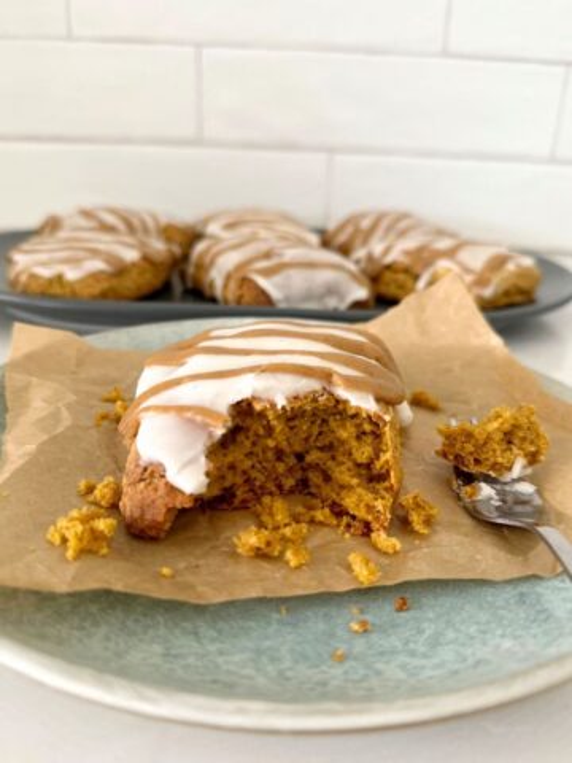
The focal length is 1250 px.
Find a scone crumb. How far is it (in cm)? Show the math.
Location: (83, 531)
Opposite edges: (46, 538), (116, 526)
Apparent size = √((116 - 46)² + (538 - 526)²) = 71 px
Actual size ≈ 1.9 cm
Distance from the camera = focal length · actual size / apparent size = 1250 · 1.9 / 71 = 33.5 cm
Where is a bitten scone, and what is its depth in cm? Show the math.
Location: (266, 426)
Opposite edges: (126, 439), (409, 410)
Apparent size = √((409 - 126)² + (439 - 410)²) = 284 px
Actual size ≈ 8.5 cm
Distance from the camera = focal length · actual size / apparent size = 1250 · 8.5 / 284 = 37.4 cm
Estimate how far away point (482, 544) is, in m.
0.35
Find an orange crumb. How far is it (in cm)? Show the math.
Location: (494, 441)
Opposite edges: (436, 452), (545, 434)
Apparent size = √((545 - 436)² + (452 - 434)²) = 110 px
Actual size ≈ 3.4 cm
Distance from the camera = focal length · actual size / apparent size = 1250 · 3.4 / 110 = 38.6 cm
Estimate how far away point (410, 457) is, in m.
0.40
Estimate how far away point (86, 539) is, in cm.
33.3
